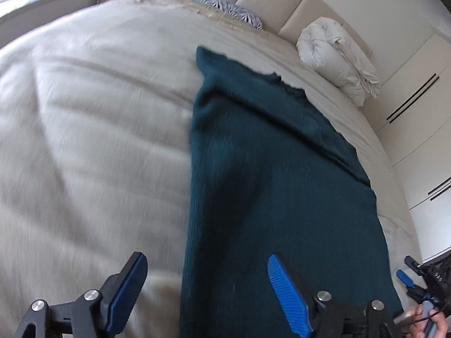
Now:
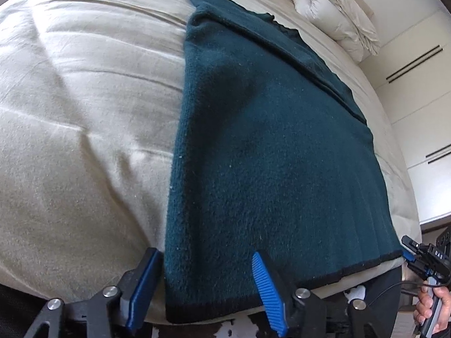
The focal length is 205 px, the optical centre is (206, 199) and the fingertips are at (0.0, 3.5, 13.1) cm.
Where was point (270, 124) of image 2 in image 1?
[274, 228]
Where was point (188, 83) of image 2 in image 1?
[195, 200]
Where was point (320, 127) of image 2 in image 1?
[325, 211]
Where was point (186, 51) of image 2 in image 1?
[192, 150]
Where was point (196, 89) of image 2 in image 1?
[202, 207]
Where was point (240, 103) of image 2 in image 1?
[246, 210]
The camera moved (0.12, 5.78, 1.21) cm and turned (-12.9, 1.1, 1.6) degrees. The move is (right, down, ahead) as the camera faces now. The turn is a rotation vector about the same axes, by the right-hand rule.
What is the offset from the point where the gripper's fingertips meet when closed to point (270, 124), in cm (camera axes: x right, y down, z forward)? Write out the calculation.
Match in image 1: (274, 228)
Lens distortion: too large to triangulate
Depth: about 19.1 cm
Right of the camera: about 6.5 cm
Down from the camera: about -7.6 cm
From the fingertips = (right, down, depth) - fingertips = (6.5, -7.6, 19.1) - (0.0, 3.5, 13.1) = (6.5, -11.1, 6.0) cm
Between the fingers? no
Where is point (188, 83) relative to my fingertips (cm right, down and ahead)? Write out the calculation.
Match in image 1: (195, 200)
Lens distortion: too large to triangulate
Depth: about 15.2 cm
Right of the camera: about -1.5 cm
Down from the camera: about -9.7 cm
From the fingertips = (right, down, depth) - fingertips = (-1.5, -9.7, 15.2) - (0.0, 3.5, 13.1) = (-1.5, -13.2, 2.1) cm
Between the fingers? no
